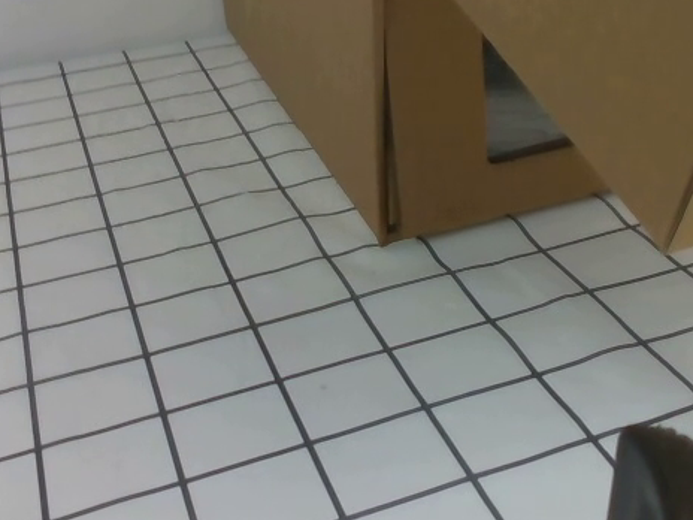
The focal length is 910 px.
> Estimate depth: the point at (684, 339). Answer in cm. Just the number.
37.7
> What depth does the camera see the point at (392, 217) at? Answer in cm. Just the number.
45.6
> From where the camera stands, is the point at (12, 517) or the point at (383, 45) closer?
point at (12, 517)
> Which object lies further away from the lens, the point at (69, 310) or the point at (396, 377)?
point at (69, 310)
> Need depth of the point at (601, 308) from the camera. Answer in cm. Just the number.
40.0
